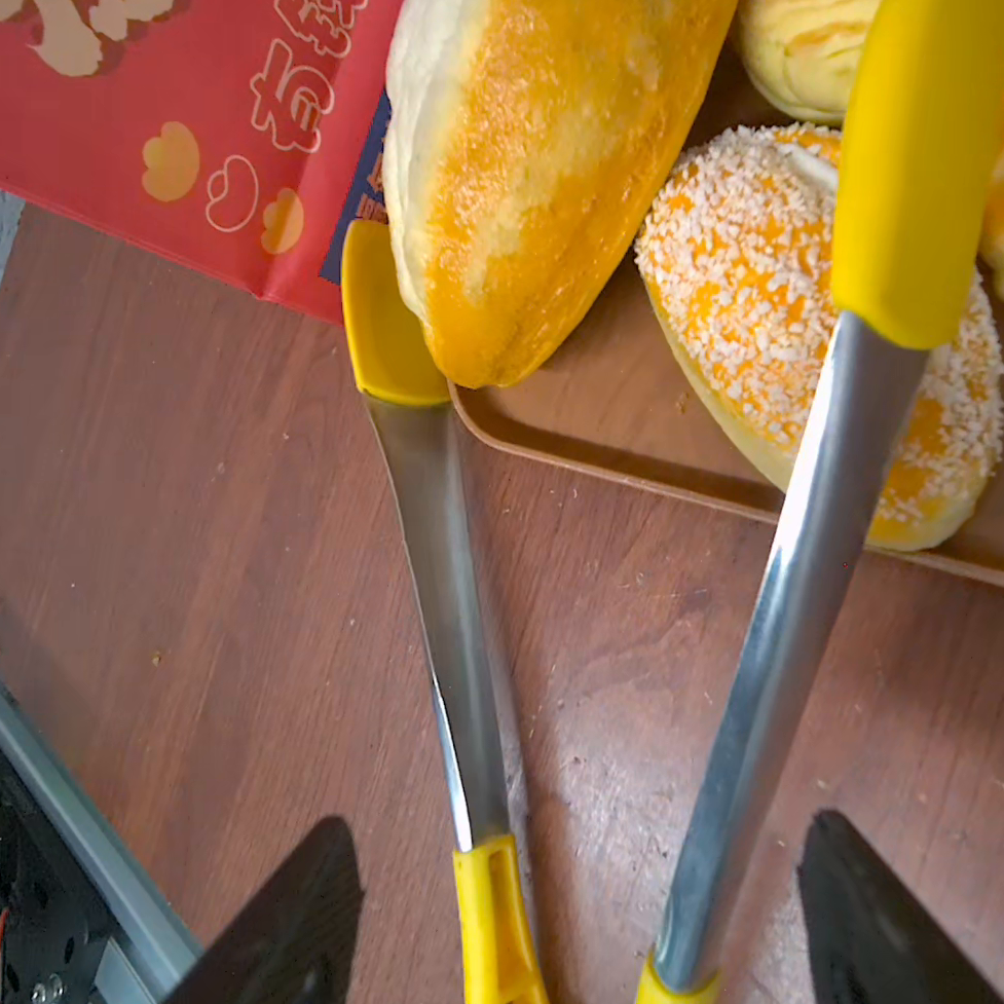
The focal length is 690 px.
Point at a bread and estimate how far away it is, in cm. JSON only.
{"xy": [559, 35], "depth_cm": 15.2}
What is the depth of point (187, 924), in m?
0.286
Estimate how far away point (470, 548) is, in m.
0.225
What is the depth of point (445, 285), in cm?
17.0
